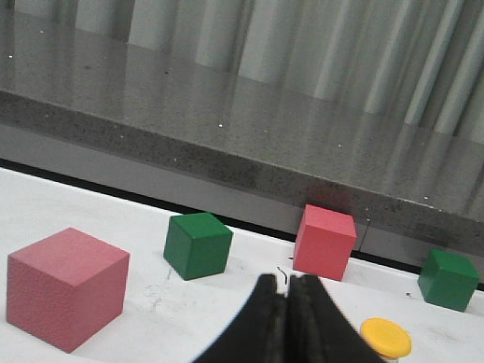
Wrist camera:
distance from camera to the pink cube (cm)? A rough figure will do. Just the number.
32
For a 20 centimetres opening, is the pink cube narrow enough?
Yes.
